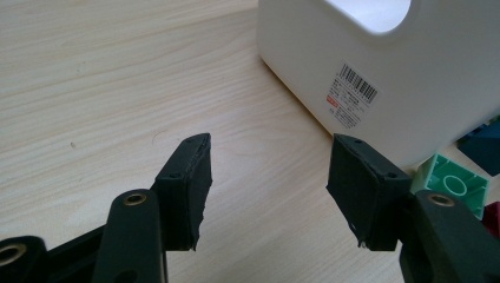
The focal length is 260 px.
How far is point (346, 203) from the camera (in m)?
0.091
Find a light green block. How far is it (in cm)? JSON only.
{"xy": [441, 177], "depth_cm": 16.0}
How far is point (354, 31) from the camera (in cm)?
12.6
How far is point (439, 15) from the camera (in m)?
0.093
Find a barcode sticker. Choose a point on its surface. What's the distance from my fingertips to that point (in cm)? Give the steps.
Where the fingertips would meet: at (271, 158), depth ≈ 11.4 cm
Barcode sticker: at (353, 96), depth ≈ 14.4 cm
Ahead = object depth - fingertip depth = 14.4 - 11.4 = 3.0 cm
Right of the fingertips ≈ 4.9 cm
Down from the fingertips ≈ -3.3 cm
Straight-line distance = √(ahead² + right² + down²) = √(3.0² + 4.9² + (-3.3)²) = 6.6 cm
